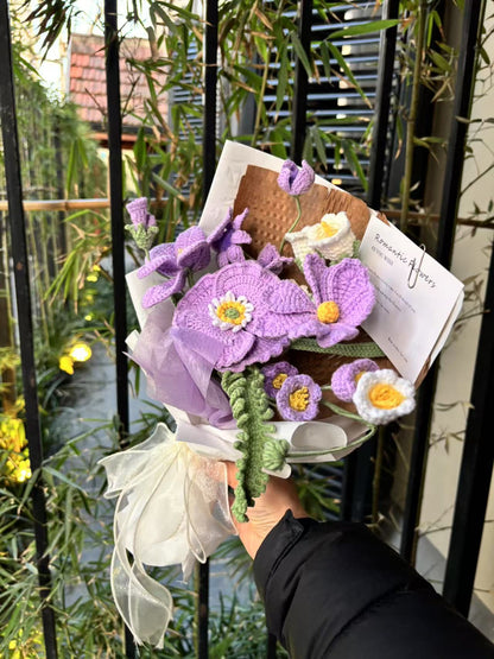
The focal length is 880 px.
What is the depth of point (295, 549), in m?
0.65
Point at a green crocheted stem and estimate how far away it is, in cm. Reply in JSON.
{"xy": [248, 435], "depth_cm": 60.0}
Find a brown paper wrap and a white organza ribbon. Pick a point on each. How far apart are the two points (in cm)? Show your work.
Brown paper wrap: at (274, 227), depth ≈ 66.8 cm
White organza ribbon: at (163, 524), depth ≈ 69.7 cm
Gap in the image plane ≈ 24.7 cm
Depth gap = 69.7 - 66.8 = 2.9 cm
Total distance = √(gap in the image plane² + depth gap²) = √(24.7² + 2.9²) = 24.9 cm
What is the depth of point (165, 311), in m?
0.66
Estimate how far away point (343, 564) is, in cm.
62.4
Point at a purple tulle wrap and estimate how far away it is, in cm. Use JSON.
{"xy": [182, 369], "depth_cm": 62.9}
